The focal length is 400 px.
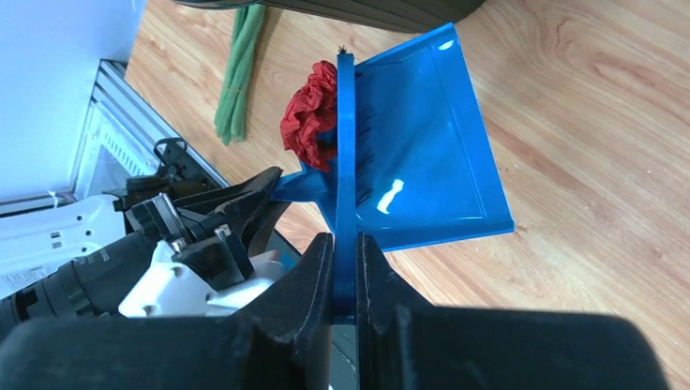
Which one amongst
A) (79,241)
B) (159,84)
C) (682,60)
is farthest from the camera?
(159,84)

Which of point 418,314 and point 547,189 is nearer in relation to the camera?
point 418,314

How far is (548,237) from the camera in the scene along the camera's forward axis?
377mm

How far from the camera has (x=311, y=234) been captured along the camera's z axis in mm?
515

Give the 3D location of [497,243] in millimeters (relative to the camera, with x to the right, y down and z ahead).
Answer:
(152, 48, 401)

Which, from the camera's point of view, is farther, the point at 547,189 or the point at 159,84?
the point at 159,84

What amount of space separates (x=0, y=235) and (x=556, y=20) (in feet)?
1.795

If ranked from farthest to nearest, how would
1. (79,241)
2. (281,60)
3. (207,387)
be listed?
(281,60), (79,241), (207,387)

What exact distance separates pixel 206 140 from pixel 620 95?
49.4 cm

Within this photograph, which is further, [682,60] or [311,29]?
[311,29]

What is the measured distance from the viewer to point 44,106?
2.123 feet

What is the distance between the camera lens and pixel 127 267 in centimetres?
19.0

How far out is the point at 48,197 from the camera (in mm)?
757

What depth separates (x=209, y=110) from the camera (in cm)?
56.5

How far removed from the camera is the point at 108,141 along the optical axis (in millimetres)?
694

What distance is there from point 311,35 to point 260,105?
0.114 metres

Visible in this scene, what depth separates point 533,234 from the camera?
15.06 inches

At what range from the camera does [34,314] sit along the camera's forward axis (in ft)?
0.578

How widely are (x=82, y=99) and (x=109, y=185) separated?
15.4cm

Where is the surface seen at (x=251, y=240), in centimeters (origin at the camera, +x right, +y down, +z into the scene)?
(-5.5, 2.7, 23.6)

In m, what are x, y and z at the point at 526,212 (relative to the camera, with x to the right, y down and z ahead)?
(0.173, 0.016, 0.383)

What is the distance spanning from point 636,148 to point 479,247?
16.1cm

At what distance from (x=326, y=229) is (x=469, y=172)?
0.305 m
